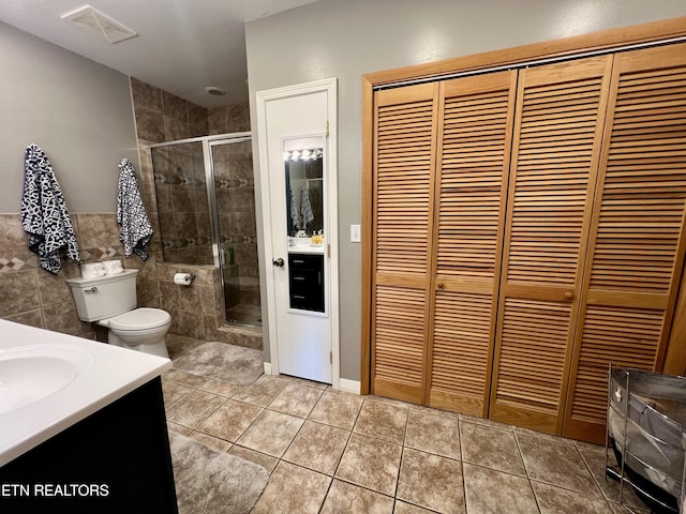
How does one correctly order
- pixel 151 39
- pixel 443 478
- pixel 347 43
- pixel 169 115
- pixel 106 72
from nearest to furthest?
pixel 443 478 < pixel 347 43 < pixel 151 39 < pixel 106 72 < pixel 169 115

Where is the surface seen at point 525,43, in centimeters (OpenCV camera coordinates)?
(87, -102, 131)

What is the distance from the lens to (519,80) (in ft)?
4.42

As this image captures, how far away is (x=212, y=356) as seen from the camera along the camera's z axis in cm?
242

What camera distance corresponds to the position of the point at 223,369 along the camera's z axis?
2193 millimetres

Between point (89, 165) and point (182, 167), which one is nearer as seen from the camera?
point (89, 165)

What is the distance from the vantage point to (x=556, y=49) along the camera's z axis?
127cm

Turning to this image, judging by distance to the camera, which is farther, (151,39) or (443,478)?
(151,39)

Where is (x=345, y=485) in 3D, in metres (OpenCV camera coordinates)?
(0.01, 1.04, 1.26)

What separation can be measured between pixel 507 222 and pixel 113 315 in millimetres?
2896

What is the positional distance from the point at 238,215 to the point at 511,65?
2518mm

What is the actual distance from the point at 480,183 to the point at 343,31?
3.78 feet

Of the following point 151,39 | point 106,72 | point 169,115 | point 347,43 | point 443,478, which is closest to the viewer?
point 443,478

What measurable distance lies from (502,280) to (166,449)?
63.5 inches

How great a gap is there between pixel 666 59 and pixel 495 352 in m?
1.53

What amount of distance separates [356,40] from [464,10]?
558 mm

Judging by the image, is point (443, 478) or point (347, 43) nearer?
point (443, 478)

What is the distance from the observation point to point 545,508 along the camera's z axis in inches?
45.6

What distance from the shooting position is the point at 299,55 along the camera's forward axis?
1.67 m

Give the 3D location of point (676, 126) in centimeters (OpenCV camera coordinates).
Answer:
(144, -56, 119)

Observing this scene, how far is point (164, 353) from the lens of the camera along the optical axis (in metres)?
2.28

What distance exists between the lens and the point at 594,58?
124cm

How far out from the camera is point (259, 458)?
139cm
